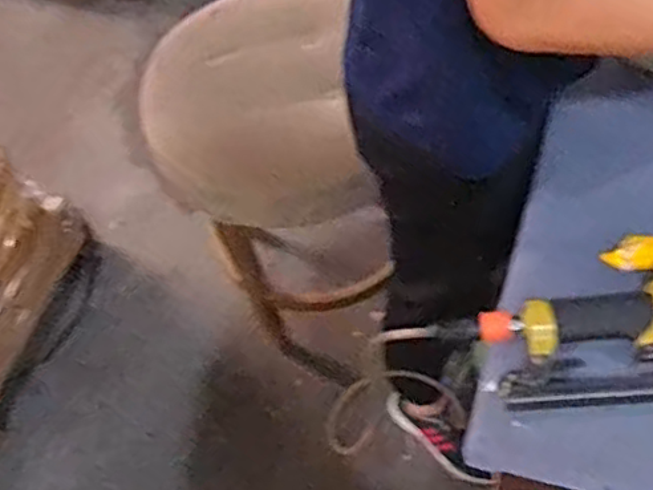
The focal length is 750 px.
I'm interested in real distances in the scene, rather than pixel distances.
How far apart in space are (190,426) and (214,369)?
13.7 centimetres

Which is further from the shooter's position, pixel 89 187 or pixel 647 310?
pixel 89 187

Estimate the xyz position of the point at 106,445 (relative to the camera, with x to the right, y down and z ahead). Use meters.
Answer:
(-0.473, 0.437, 1.672)

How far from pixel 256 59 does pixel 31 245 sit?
0.759m

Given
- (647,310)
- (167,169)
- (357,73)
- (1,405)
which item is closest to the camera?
(647,310)

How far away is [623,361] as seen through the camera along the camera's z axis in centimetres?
65.7

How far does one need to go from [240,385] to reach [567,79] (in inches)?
43.09

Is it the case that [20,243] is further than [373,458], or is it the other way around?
[20,243]

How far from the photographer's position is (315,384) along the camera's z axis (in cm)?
159.3

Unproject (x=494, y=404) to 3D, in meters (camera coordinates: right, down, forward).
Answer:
(0.152, 0.144, 0.661)

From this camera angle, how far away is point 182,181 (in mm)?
1279

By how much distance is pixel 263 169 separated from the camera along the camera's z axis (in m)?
1.278

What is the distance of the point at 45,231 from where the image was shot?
1769 mm

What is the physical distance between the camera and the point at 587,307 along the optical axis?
68.8cm

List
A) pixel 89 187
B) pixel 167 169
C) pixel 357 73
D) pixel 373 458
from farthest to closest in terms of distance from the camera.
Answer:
pixel 89 187
pixel 373 458
pixel 167 169
pixel 357 73

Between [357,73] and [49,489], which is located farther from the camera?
[49,489]

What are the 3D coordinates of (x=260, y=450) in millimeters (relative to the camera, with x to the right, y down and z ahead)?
(-136, 427, 1557)

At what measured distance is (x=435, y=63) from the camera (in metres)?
0.668

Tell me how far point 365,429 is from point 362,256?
1.512ft

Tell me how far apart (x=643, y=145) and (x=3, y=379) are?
4.646ft

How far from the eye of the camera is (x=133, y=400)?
171.3 centimetres

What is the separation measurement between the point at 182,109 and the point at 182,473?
0.769 meters

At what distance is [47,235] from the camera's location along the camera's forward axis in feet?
5.779
